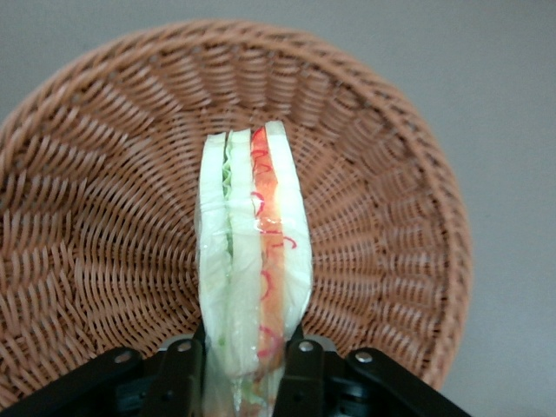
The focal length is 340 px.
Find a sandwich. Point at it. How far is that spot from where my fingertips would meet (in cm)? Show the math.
Where the fingertips would meet: pixel (255, 321), depth ≈ 16.3 cm
Sandwich: pixel (251, 261), depth ≈ 14.0 cm
Forward = object depth − fingertip depth = 14.0 − 16.3 = -2.3 cm
Right of the fingertips ≈ 0.0 cm
Down from the fingertips ≈ -3.2 cm
Distance = √(forward² + right² + down²) = √((-2.3)² + 0.0² + (-3.2)²) = 3.9 cm
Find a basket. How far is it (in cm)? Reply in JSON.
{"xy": [95, 227], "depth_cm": 22.7}
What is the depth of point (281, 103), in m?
0.224
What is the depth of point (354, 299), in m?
0.243
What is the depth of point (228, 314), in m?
0.131
